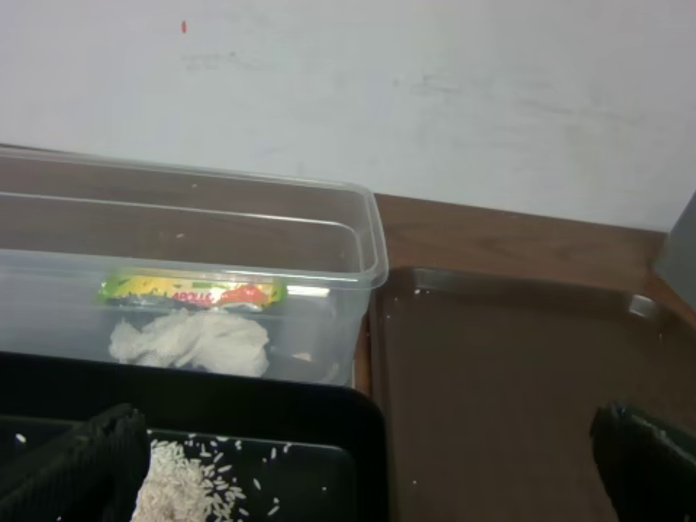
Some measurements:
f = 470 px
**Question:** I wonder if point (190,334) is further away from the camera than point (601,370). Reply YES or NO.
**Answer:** NO.

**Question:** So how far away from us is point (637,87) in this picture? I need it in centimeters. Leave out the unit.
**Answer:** 54.0

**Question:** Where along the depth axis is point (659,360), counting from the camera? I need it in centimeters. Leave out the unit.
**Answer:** 38.6

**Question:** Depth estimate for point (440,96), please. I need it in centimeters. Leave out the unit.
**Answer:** 54.8

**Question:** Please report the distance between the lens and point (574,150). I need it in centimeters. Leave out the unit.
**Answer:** 57.8

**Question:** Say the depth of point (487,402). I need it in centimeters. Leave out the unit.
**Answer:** 32.4

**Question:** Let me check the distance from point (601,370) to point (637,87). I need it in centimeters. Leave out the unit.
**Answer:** 36.9

